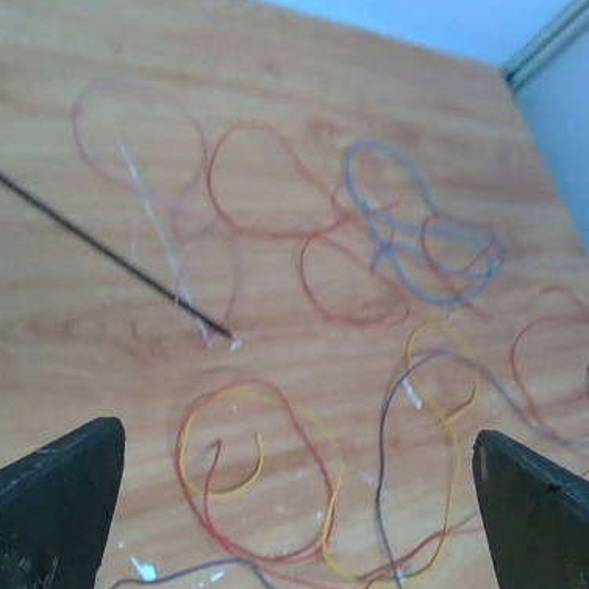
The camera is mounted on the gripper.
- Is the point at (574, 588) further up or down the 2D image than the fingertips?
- Down
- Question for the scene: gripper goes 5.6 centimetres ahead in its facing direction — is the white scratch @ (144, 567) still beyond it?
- No
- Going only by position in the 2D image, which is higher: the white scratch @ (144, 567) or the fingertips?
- The fingertips
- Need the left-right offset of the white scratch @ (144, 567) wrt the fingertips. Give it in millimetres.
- Left by 85 millimetres
